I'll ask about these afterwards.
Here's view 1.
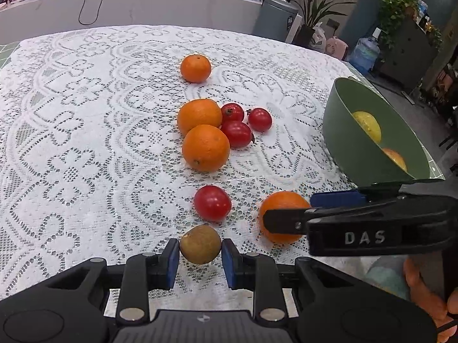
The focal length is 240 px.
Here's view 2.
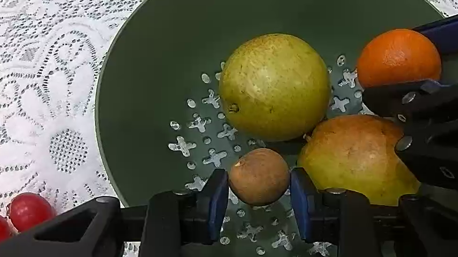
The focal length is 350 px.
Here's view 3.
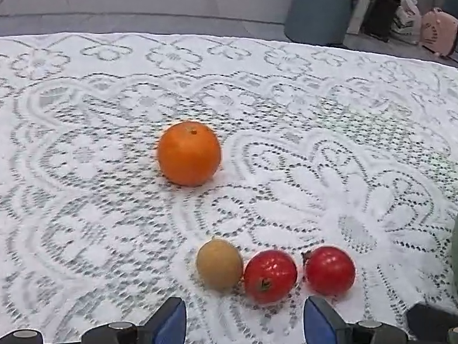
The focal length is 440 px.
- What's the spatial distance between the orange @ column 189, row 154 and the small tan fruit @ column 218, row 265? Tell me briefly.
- About 8.2 cm, straight-line.
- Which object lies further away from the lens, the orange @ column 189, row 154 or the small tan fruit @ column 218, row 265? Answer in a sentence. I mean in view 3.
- The orange is deeper.
